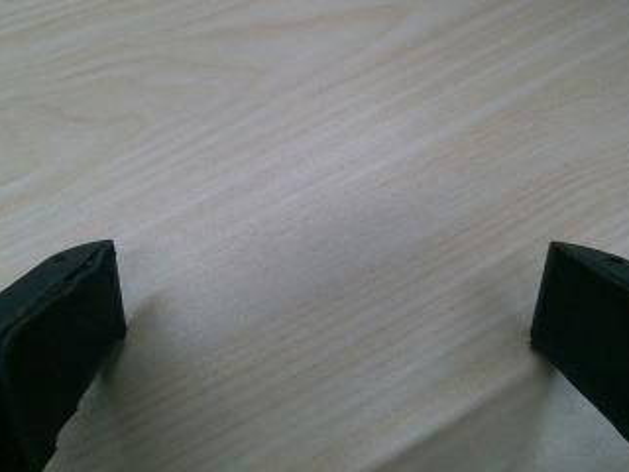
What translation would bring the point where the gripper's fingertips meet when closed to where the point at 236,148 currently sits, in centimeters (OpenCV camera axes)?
(-2.5, -3.1, 0.5)

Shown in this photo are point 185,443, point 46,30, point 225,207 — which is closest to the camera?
point 185,443

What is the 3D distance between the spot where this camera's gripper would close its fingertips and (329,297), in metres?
0.01

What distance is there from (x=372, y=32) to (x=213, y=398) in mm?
122

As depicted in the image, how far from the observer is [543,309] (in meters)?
0.09

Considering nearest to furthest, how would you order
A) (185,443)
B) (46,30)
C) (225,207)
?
(185,443) → (225,207) → (46,30)

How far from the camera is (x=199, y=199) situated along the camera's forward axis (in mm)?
110

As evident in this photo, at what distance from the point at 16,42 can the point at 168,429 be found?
13.2 centimetres

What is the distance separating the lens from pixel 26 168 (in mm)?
112

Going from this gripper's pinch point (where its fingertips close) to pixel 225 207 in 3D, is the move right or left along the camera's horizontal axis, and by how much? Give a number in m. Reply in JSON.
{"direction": "left", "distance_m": 0.027}

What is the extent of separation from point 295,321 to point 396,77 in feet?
0.27

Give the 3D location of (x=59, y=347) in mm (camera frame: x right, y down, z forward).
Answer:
(-39, 17, 63)

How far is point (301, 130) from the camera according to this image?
0.402 feet

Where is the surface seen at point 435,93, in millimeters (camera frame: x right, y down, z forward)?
(36, -43, 131)

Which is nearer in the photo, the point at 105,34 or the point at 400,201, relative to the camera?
the point at 400,201

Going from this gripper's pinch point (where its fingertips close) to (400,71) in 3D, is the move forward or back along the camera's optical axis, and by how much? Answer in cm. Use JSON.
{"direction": "forward", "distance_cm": 2.2}

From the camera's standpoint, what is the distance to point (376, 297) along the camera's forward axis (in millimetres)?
101

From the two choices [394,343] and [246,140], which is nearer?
[394,343]

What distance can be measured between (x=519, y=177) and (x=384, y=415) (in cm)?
7.2

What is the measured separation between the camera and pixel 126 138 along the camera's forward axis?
11.8cm

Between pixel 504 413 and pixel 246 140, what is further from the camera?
pixel 246 140

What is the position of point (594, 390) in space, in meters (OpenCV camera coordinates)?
(0.046, 0.026, 0.073)

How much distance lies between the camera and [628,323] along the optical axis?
0.219 feet

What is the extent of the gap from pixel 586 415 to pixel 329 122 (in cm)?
9.4

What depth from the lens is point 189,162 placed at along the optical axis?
116mm

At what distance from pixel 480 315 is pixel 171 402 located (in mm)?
72

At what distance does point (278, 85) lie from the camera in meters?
0.13
